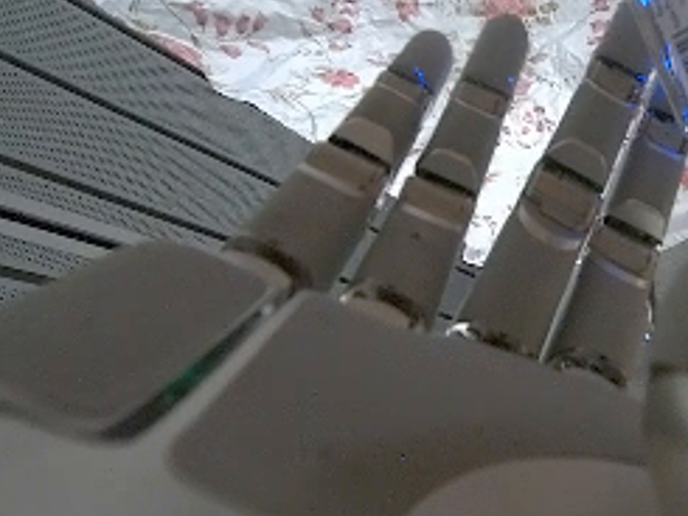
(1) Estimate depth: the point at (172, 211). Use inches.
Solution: Approx. 68.1 inches
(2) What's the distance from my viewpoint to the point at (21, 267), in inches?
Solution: Approx. 59.8 inches
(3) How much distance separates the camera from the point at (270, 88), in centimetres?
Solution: Approx. 92.2 centimetres
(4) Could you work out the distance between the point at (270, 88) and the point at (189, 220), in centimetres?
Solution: Approx. 88.3 centimetres
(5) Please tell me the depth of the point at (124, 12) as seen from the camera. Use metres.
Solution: Approx. 0.833 metres
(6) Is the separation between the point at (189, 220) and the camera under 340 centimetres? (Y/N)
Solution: Y
